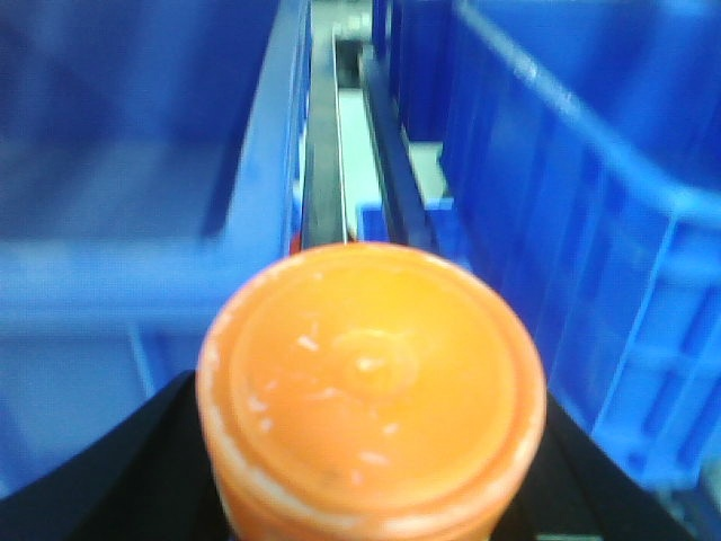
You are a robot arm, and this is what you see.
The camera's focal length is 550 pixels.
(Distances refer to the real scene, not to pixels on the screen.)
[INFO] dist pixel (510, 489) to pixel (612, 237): 209 millimetres
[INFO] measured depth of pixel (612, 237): 250 millimetres
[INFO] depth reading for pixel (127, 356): 162 millimetres
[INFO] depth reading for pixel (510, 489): 70 millimetres
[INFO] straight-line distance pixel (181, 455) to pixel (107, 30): 521 millimetres
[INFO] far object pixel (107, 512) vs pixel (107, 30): Pixel (107, 30)
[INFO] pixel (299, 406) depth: 74 millimetres
